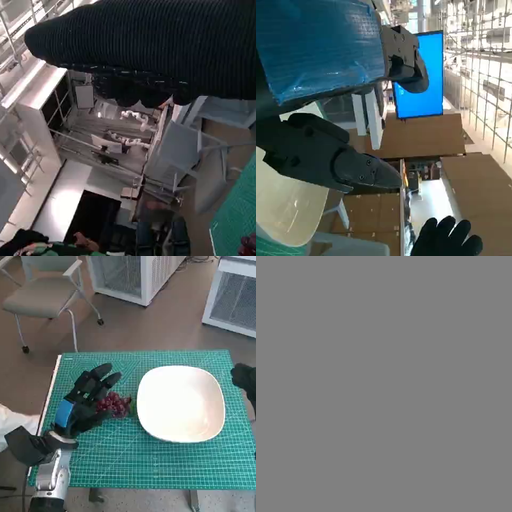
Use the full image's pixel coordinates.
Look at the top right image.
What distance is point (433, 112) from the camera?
1.414m

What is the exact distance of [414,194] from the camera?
290.4 centimetres

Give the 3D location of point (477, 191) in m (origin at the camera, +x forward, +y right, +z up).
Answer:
(2.640, 1.209, -0.817)

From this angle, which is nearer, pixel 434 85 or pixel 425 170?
pixel 434 85

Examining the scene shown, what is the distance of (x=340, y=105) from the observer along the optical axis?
1.430 metres

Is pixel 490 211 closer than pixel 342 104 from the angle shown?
No

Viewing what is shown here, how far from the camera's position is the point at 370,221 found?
224.3 cm

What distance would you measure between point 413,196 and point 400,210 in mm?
587

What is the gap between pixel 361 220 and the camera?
225.7 cm

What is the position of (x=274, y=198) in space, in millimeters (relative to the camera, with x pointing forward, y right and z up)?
(335, -174, -111)

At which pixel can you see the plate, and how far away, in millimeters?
(272, 205), 328 millimeters

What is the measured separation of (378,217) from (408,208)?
0.473m

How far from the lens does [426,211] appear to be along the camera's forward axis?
8.698 ft

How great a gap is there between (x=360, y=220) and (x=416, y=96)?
1560mm

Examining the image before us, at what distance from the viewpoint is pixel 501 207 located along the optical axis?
7.813ft

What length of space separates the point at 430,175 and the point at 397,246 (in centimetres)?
142.0

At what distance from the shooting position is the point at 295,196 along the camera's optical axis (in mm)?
389

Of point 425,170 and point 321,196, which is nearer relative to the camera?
point 321,196
